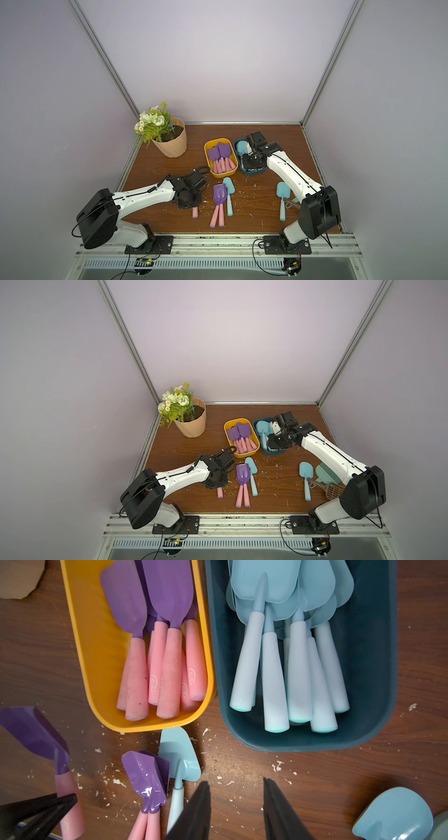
camera-nearest of the blue box at (378,681) and point (412,586) ... the blue box at (378,681)
range the blue box at (378,681) to point (412,586) ... 152 millimetres
point (355,660) → point (248,828) length ... 259 millimetres
point (355,660) depth ... 185 millimetres
point (163,771) to point (290,776) dist ... 192 millimetres
distant one of point (248,828), point (270,570) ... point (248,828)
